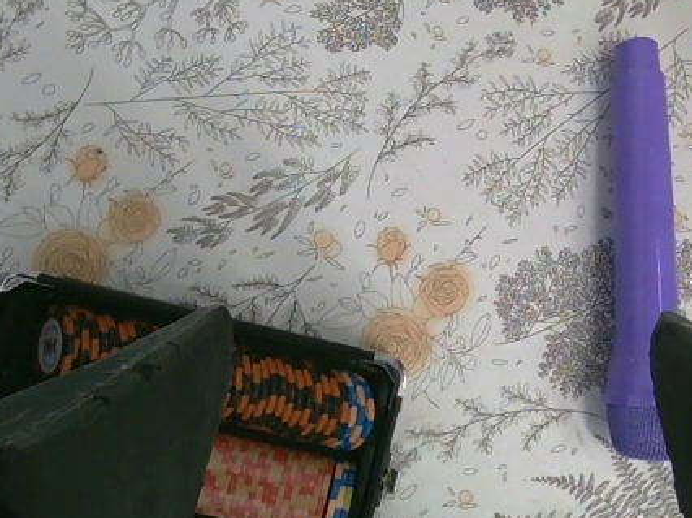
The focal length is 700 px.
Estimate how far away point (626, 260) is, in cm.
38.3
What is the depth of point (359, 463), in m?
0.35
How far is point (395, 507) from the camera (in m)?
0.38
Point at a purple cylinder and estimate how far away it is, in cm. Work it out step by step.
Pixel: (645, 236)
Opposite edges: (638, 457), (647, 39)
Apparent span = √((647 - 638)² + (457 - 39)²) = 418 px
Actual span ≈ 23.0 cm
Depth = focal length × actual span / apparent span = 700 × 23.0 / 418 = 38.5 cm
